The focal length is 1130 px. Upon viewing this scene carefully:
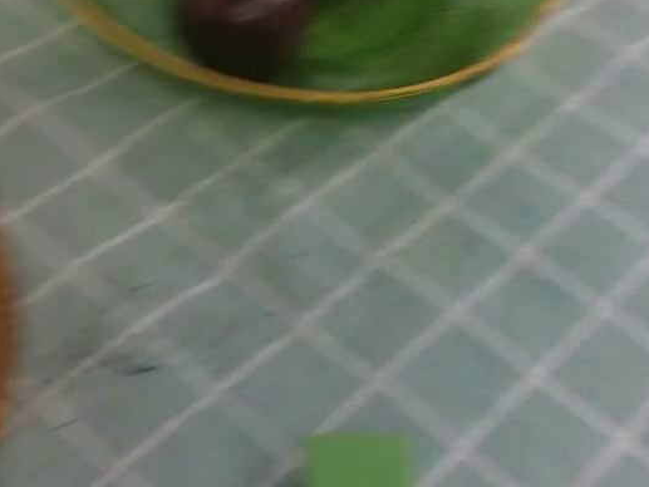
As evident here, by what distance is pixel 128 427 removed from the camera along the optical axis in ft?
1.374

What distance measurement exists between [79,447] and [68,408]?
1.7cm

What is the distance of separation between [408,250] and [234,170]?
85mm

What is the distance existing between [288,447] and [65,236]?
0.134 metres

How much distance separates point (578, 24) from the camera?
1.903 ft

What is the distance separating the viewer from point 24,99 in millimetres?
517

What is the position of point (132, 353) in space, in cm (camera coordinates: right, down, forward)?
(-7.5, 4.3, 44.0)

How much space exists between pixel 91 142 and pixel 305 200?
99 millimetres

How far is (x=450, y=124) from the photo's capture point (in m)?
0.525

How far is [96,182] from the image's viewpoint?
49.0 cm

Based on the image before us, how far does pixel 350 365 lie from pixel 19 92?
0.204 m

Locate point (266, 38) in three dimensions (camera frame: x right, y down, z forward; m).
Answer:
(-0.024, -0.087, 0.486)

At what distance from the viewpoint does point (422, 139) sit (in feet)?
1.699

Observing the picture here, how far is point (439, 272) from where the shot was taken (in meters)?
0.473

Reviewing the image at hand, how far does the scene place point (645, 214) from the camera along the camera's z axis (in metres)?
0.496

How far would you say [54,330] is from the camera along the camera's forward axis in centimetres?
44.4

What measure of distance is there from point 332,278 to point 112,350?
94mm

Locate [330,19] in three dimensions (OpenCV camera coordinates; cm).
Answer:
(0.3, -10.6, 54.2)
